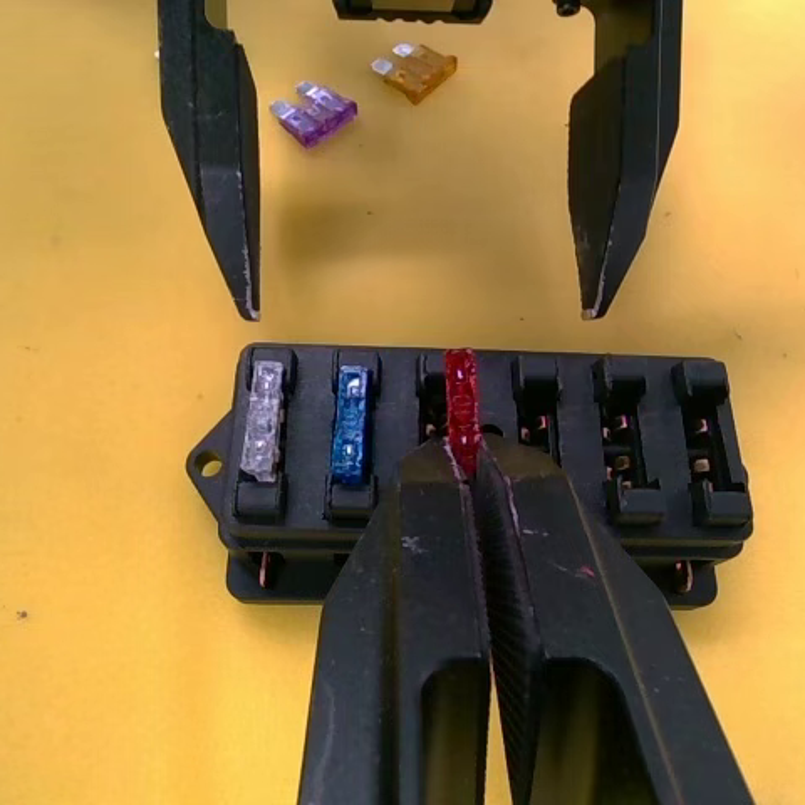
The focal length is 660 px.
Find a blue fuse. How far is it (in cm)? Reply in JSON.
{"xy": [351, 401], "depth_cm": 11.7}
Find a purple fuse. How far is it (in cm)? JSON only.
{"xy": [322, 113], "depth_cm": 17.5}
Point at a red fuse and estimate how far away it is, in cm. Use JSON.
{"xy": [460, 361], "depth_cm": 11.5}
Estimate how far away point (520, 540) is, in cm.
6.9
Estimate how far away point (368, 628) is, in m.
0.063
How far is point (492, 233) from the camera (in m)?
0.167
